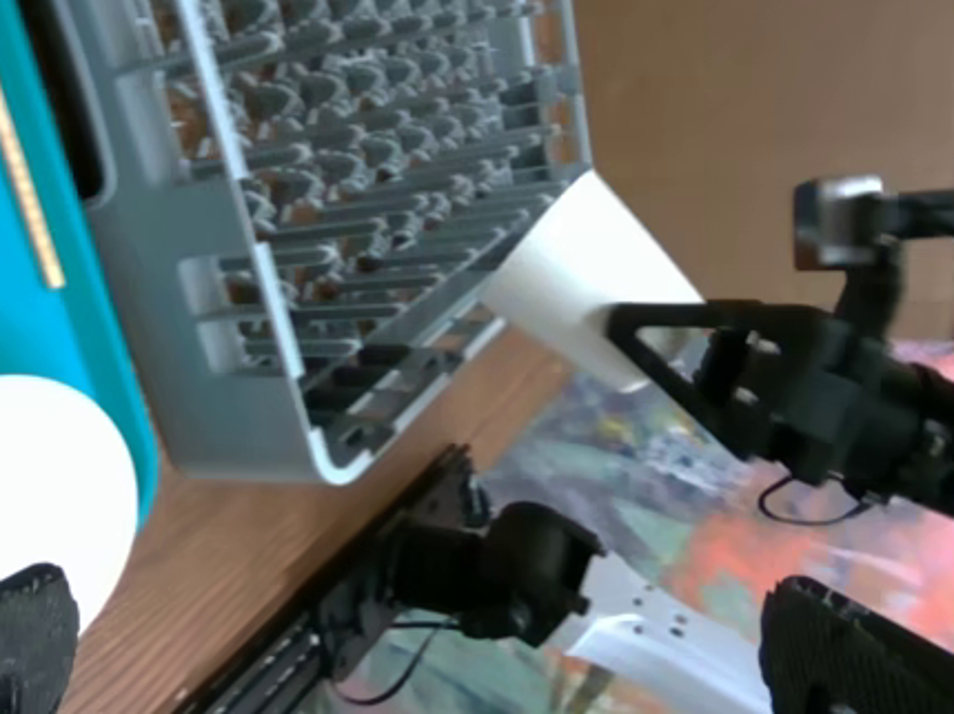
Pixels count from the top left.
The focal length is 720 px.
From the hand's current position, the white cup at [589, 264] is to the right.
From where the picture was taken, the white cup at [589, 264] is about thirty-one centimetres away.
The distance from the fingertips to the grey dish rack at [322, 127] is forty-three centimetres.
